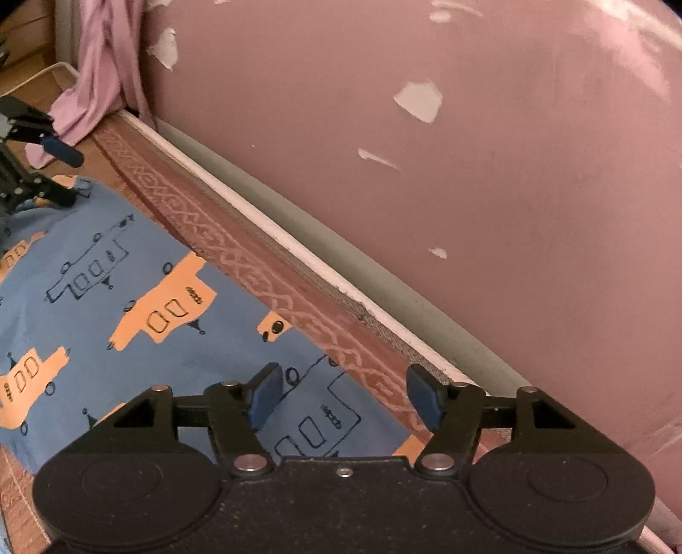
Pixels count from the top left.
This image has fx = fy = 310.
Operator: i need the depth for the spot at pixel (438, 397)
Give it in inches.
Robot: 3.8 inches
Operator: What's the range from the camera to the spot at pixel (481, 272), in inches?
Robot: 7.4 inches
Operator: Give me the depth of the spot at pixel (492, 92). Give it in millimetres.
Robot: 124 millimetres
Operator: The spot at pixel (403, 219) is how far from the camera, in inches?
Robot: 8.1 inches
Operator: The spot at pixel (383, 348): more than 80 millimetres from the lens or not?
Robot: yes
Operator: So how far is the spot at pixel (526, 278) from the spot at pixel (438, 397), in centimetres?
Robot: 11.3 centimetres
